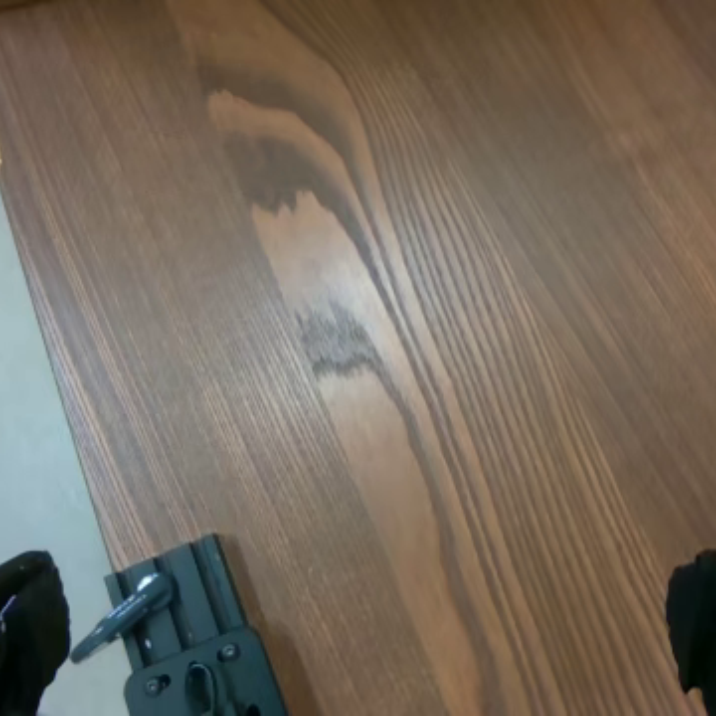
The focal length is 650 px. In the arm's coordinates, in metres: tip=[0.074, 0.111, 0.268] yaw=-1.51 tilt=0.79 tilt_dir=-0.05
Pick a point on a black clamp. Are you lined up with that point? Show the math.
Black clamp: at (201, 675)
Going straight down, the gripper lands at: (320, 578)
Offset right in the picture ~ -0.058 m
Offset up in the picture ~ -0.047 m
Picture right, in the arm's axes = (cos(yaw), sin(yaw)) = (cos(-1.51), sin(-1.51)) = (0.061, -0.998)
Picture up, in the arm's axes = (-sin(yaw), cos(yaw)) = (0.998, 0.061)
Move = offset right * picture right + offset up * picture up = -0.058 * (0.061, -0.998) + (-0.047) * (0.998, 0.061) = (-0.050, 0.055) m
New position = tip + move = (0.074, 0.111) + (-0.050, 0.055) = (0.024, 0.166) m
Length of the move = sqrt((-0.050)**2 + 0.055**2) = 0.074 m
Lined up (within 0.02 m)? 0.074 >= 0.02, so no
